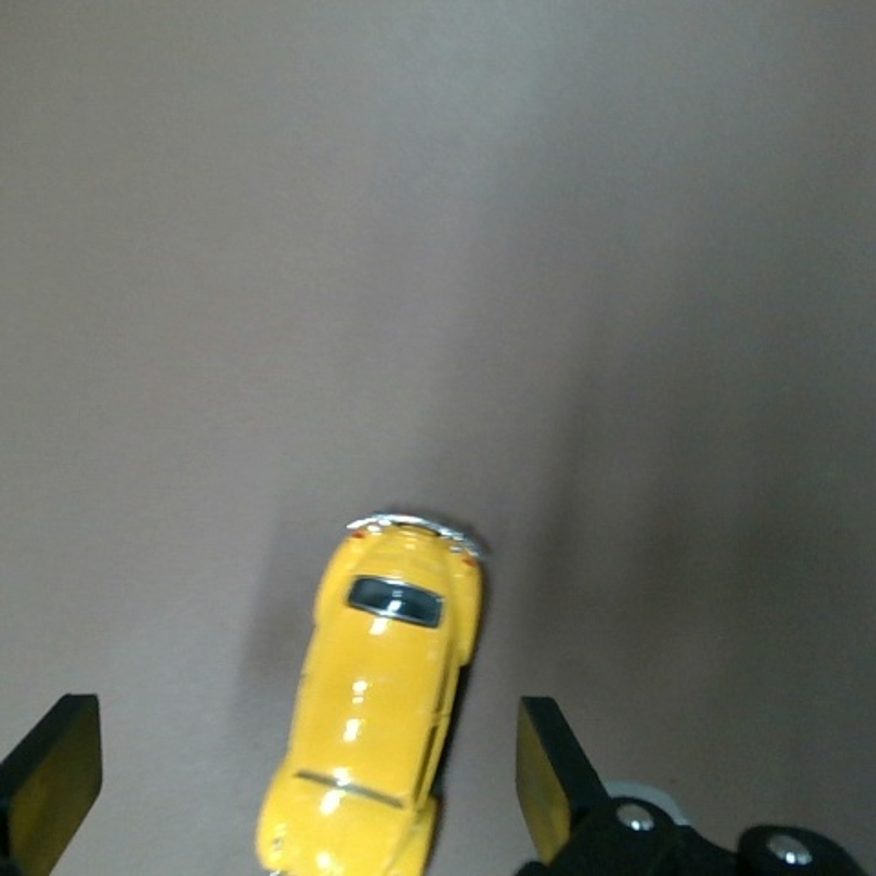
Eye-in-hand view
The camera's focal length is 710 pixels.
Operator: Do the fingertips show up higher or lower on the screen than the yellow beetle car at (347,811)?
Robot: Higher.
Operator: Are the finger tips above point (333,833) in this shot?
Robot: Yep.
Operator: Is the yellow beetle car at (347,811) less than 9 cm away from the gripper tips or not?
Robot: Yep.
